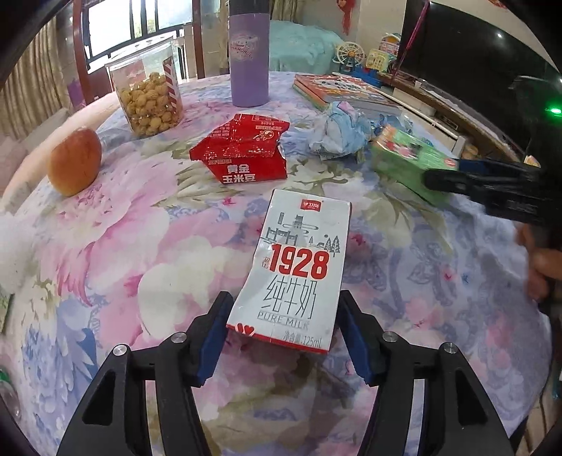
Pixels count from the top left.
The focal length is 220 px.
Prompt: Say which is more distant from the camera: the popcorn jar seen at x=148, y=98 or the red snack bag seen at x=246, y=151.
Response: the popcorn jar

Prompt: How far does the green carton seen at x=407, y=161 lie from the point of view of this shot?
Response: 17.9 centimetres

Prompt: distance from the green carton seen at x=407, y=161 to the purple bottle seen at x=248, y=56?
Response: 26.8 centimetres

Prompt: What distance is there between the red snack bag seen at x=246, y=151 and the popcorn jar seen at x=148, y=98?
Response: 22.0 centimetres

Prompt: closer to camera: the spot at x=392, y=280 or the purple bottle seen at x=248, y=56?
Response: the spot at x=392, y=280

